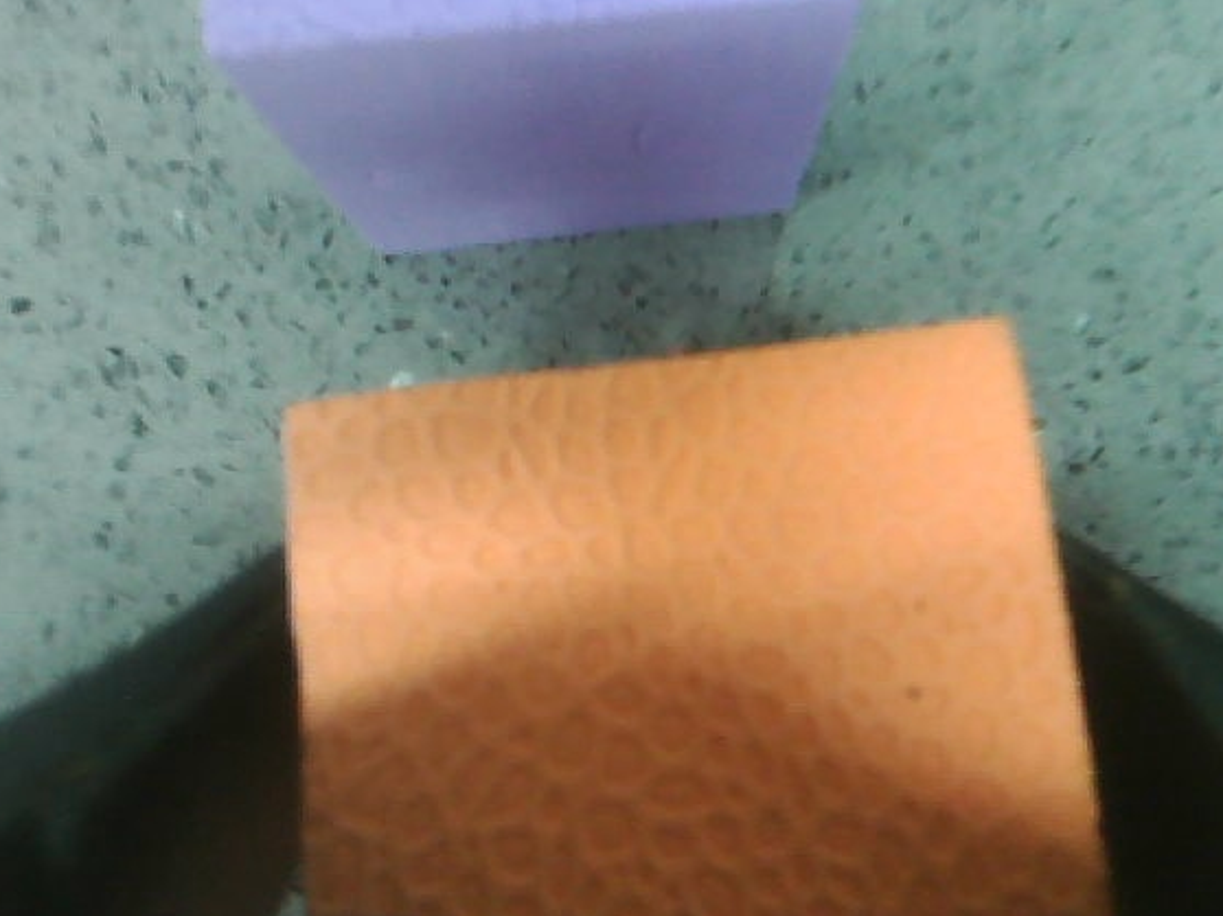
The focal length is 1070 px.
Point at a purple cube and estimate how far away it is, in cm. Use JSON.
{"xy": [538, 51], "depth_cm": 10.3}
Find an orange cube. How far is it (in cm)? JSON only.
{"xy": [667, 621], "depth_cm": 8.0}
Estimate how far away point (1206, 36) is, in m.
0.162
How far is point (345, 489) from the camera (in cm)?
8.4
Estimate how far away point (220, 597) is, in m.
0.091
